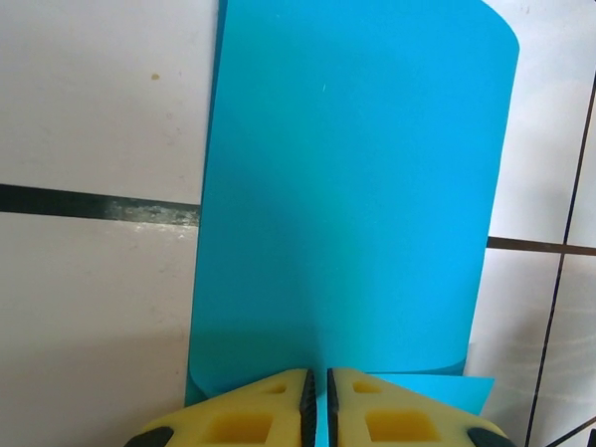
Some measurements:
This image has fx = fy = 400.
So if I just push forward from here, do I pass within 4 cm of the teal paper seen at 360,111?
No.
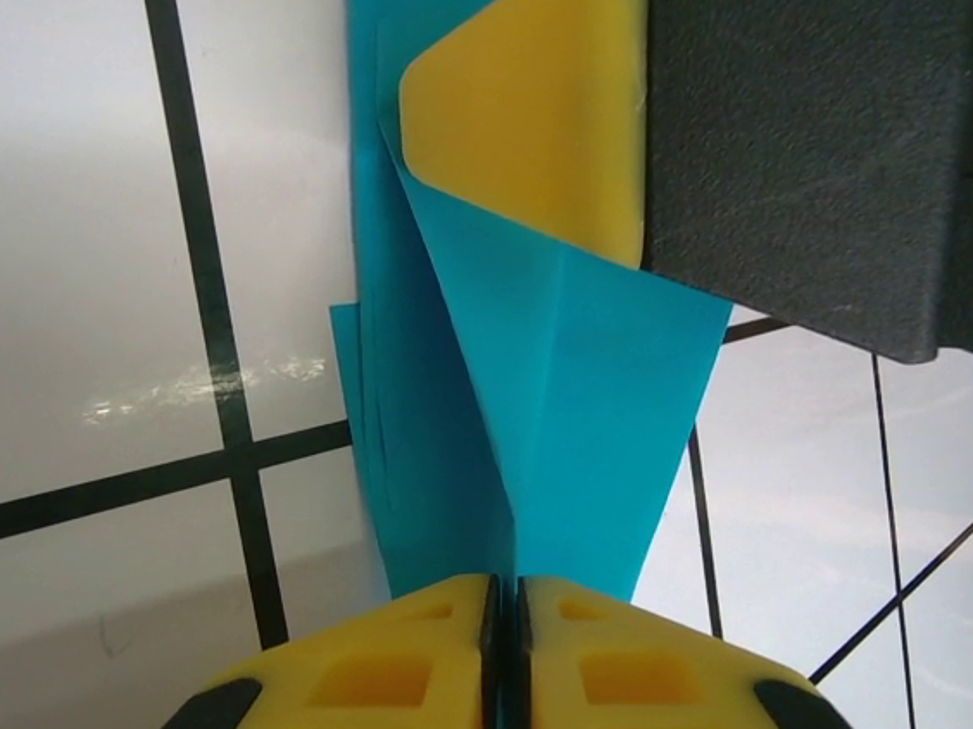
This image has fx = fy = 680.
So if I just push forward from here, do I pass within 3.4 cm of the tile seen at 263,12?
No.
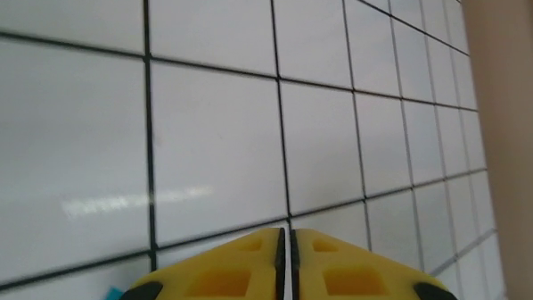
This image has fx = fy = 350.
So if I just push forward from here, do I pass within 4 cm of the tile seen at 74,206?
No.
